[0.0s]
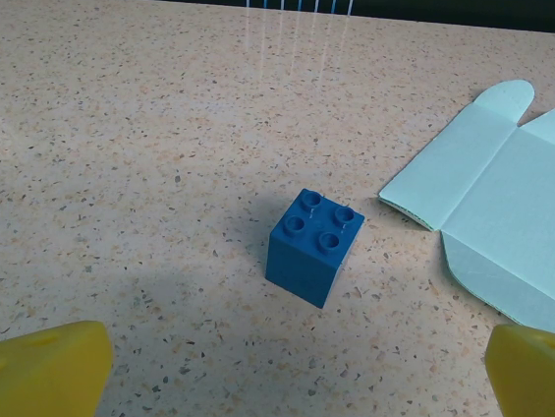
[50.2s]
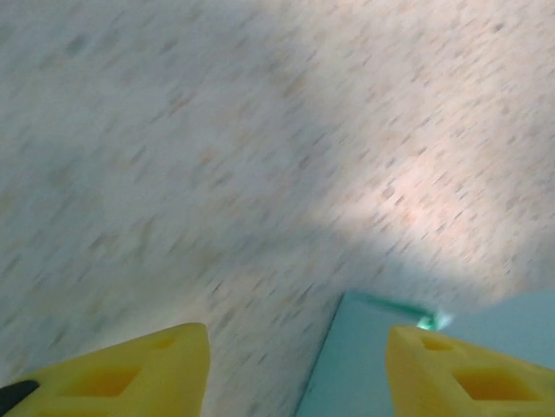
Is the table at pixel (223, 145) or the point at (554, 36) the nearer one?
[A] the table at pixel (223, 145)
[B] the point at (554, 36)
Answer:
A
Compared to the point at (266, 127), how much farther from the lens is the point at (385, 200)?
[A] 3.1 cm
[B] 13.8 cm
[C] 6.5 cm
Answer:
A
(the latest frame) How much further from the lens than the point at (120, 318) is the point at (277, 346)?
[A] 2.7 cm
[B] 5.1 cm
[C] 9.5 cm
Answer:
A
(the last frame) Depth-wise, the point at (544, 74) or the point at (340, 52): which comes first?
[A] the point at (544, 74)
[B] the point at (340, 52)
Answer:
B
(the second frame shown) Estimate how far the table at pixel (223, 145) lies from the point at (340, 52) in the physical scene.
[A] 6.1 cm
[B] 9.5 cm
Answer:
A
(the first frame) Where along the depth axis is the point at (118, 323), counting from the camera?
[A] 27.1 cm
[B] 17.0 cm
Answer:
B
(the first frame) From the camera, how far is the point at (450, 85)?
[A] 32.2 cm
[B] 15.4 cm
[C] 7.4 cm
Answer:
A
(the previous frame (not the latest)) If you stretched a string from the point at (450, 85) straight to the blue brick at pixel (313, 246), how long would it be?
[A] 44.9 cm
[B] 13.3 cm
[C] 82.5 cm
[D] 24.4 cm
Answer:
D
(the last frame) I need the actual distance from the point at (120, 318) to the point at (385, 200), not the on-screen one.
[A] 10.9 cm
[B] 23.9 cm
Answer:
A
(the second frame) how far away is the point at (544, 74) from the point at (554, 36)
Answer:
2.7 cm
